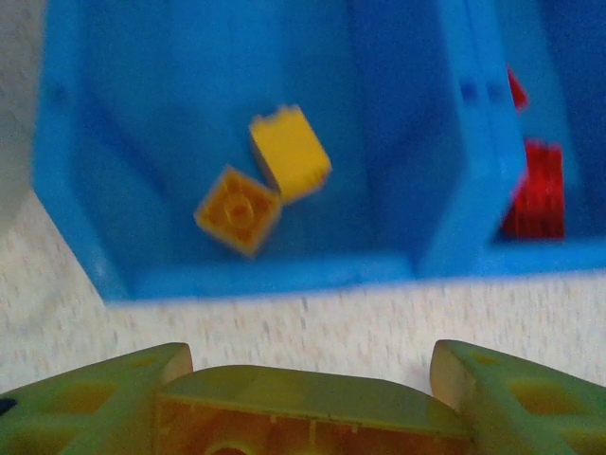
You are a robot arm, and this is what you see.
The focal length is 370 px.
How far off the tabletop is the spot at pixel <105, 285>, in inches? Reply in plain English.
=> It's 2.6 inches up.
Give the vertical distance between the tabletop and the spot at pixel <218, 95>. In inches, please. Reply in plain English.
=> It's 0.0 inches up.
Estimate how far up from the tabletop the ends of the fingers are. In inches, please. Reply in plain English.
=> I'd estimate 5.0 inches.
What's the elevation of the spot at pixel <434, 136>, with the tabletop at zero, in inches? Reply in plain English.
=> Its height is 3.8 inches.
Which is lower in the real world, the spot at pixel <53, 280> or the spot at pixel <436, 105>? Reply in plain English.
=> It's the spot at pixel <53, 280>.
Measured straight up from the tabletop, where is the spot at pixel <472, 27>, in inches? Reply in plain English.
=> Its height is 4.4 inches.
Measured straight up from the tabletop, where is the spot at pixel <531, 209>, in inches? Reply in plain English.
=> It's 0.9 inches up.
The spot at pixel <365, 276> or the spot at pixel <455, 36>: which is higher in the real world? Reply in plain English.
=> It's the spot at pixel <455, 36>.
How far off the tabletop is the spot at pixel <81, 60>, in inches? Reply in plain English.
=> Its height is 4.1 inches.
